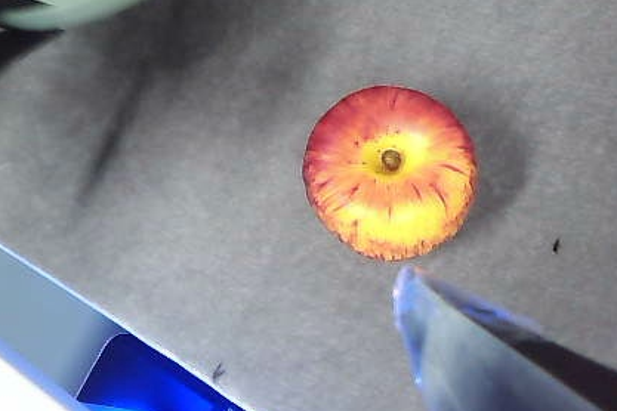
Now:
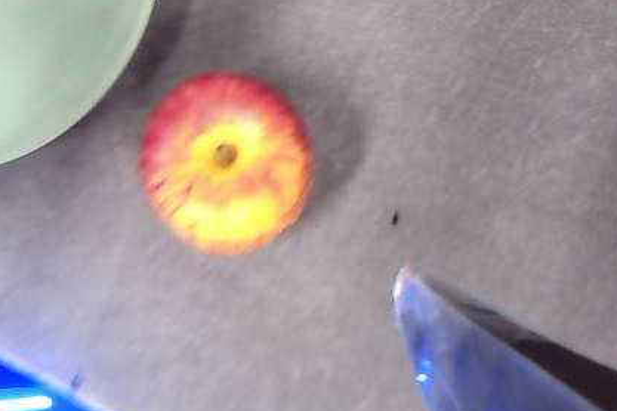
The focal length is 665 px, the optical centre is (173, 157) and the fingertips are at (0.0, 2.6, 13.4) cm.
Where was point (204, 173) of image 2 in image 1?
[370, 176]
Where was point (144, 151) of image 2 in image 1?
[310, 151]
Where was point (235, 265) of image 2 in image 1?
[385, 277]
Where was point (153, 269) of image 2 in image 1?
[299, 274]
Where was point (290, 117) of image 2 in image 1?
[459, 131]
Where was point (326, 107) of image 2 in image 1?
[488, 132]
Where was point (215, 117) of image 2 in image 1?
[383, 125]
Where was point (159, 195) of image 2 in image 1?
[323, 193]
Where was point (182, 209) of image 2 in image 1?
[346, 207]
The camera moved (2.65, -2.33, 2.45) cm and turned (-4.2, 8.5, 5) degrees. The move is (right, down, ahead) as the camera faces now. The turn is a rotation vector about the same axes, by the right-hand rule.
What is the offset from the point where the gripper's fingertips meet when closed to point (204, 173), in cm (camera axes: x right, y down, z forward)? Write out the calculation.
Same point in image 1: (370, 176)
Lens distortion: small
With the camera's turn undone = (370, 176) rotated by (4.2, -8.5, -5) degrees = (266, 115)
Disparity in x = 266 − 204 = 62 px
Pixels from centre = 266 − 173 = 93 px
Depth = (focal length × move right − pixels from centre × move ahead) ÷ disparity = (665 × 2.65 − 93 × 2.45) ÷ 62 = (1762.25 − 227.85) ÷ 62 = 1534.4 ÷ 62 = 24.7 cm
Right of the camera = (x − centre x) × depth ÷ focal length = (204 − 173) × 24.7 ÷ 665 = 1.2 cm
Down from the camera = (y − centre y) × depth ÷ focal length = (173 − 157) × 24.7 ÷ 665 = 0.6 cm
From the fingertips = (right, down, depth) − fingertips = (1.2, 0.6, 24.7) − (0.0, 2.6, 13.4) = (1.2, -2.0, 11.3) cm
Between the fingers? no
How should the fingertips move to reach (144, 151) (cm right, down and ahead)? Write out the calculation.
Same point in image 1: (310, 151)
Lens distortion: small
With the camera's turn undone = (310, 151) rotated by (4.2, -8.5, -5) degrees = (207, 95)
Disparity in x = 207 − 144 = 63 px
Pixels from centre = 207 − 173 = 34 px
Depth = (focal length × move right − pixels from centre × move ahead) ÷ disparity = (665 × 2.65 − 34 × 2.45) ÷ 63 = (1762.25 − 83.3) ÷ 63 = 1678.95 ÷ 63 = 26.7 cm
Right of the camera = (x − centre x) × depth ÷ focal length = (144 − 173) × 26.7 ÷ 665 = -1.2 cm
Down from the camera = (y − centre y) × depth ÷ focal length = (151 − 157) × 26.7 ÷ 665 = -0.2 cm
From the fingertips = (right, down, depth) − fingertips = (-1.2, -0.2, 26.7) − (0.0, 2.6, 13.4) = (-1.2, -2.8, 13.3) cm
Between the fingers? no
